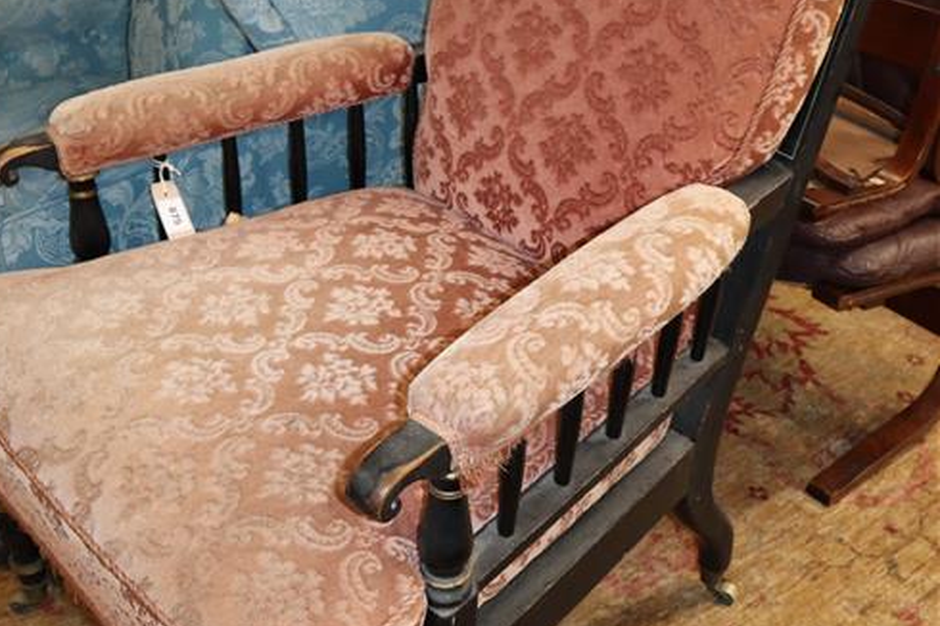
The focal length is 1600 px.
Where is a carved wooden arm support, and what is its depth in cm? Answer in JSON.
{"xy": [396, 469], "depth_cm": 121.9}
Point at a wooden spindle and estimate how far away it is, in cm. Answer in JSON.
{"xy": [511, 488], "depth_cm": 141.4}
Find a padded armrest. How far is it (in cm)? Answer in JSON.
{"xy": [225, 98], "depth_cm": 170.9}
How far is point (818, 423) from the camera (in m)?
2.287
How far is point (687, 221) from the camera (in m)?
1.425
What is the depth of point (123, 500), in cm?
140.2
